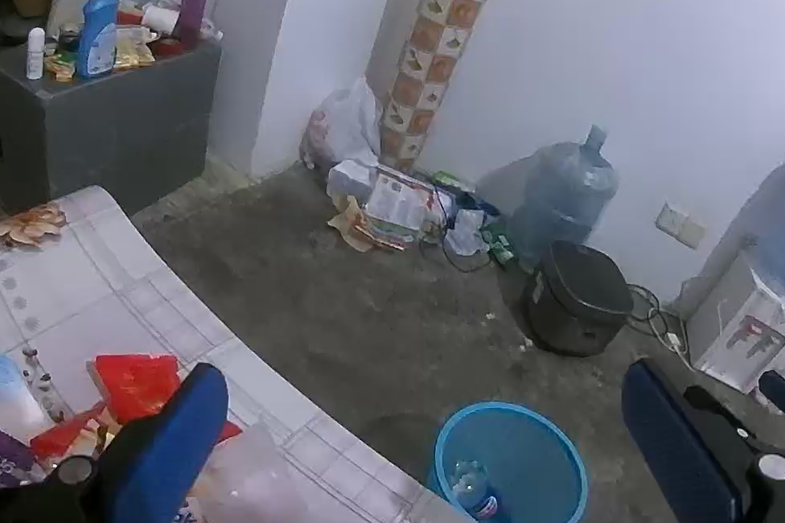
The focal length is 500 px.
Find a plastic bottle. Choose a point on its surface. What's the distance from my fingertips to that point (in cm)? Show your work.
Where the fingertips would meet: at (426, 361), depth ≈ 13.1 cm
Plastic bottle: at (573, 182), depth ≈ 139.6 cm
Ahead = object depth - fingertip depth = 139.6 - 13.1 = 126.5 cm
Right of the fingertips ≈ 42.7 cm
Down from the fingertips ≈ -18.1 cm
Total distance = √(ahead² + right² + down²) = √(126.5² + 42.7² + (-18.1)²) = 134.7 cm
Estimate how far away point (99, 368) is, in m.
0.282
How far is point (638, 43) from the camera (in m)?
1.360
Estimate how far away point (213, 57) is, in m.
1.151
